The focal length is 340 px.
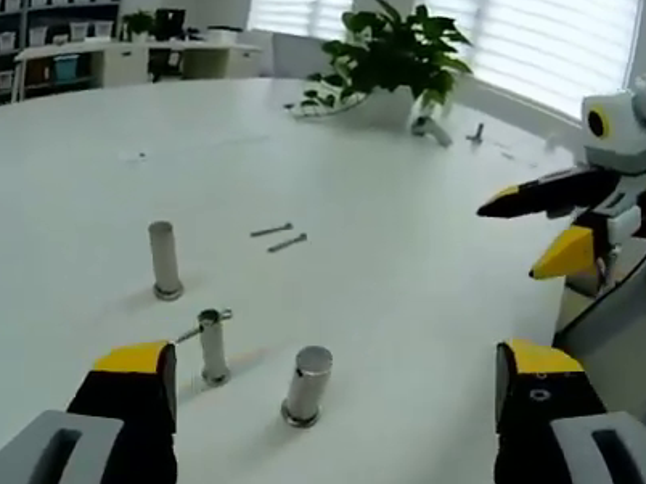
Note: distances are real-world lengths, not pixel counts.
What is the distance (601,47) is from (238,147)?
7.993 ft

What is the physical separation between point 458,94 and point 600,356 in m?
2.439

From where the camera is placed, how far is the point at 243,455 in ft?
0.567

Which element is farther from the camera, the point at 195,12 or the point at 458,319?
the point at 195,12

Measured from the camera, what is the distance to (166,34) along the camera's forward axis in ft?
9.350

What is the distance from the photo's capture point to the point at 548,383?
76 mm

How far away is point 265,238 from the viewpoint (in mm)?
362

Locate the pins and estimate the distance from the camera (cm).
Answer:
[214,344], 19.0 cm

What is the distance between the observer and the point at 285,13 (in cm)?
322.7

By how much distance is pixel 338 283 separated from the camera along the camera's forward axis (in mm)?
324

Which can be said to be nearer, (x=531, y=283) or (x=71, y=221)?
(x=71, y=221)

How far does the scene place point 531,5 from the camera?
5.324 feet

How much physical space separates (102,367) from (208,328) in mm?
94

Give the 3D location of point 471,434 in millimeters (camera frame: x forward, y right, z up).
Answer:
(204, 106, -145)

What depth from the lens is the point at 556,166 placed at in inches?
39.85

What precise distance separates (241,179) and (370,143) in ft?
1.180

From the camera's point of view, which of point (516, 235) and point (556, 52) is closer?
point (516, 235)

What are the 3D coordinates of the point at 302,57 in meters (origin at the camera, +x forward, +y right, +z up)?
(1.363, -0.094, 0.823)
